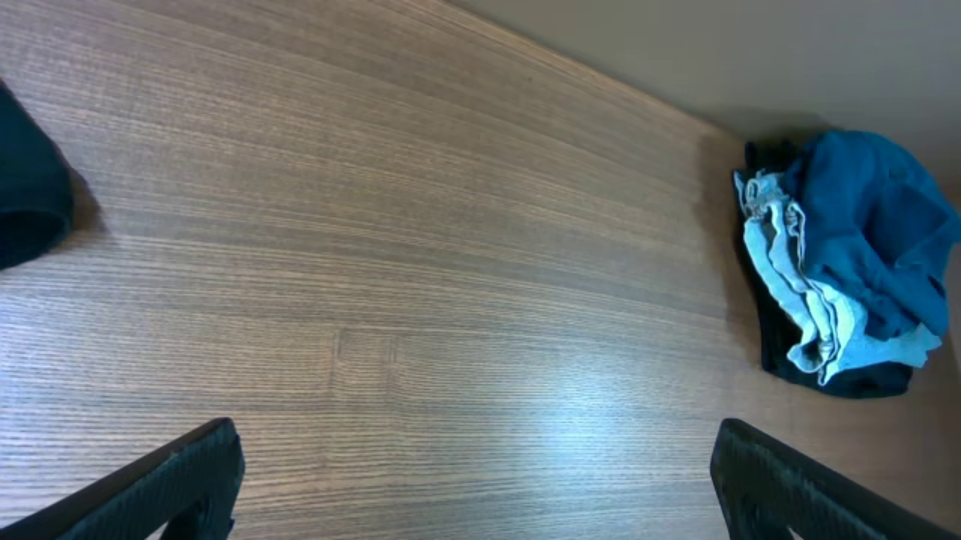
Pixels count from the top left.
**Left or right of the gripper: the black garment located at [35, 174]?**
left

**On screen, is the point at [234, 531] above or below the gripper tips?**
below

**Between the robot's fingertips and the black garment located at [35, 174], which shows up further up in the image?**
the black garment located at [35, 174]

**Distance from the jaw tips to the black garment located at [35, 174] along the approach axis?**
15.6 cm

